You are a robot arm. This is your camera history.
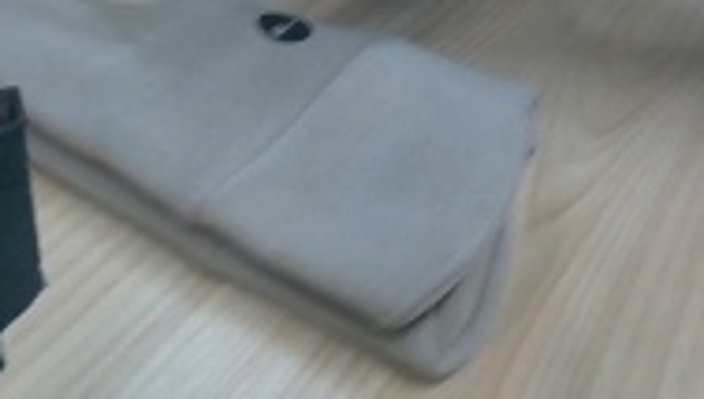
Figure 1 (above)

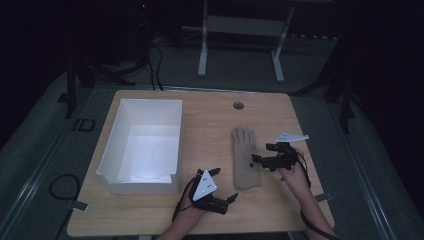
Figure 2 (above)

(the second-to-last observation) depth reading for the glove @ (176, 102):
8.5 inches
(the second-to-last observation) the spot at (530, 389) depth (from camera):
6.8 inches
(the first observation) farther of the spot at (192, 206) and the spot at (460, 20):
The spot at (460, 20)
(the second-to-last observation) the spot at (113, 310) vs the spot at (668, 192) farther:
The spot at (668, 192)
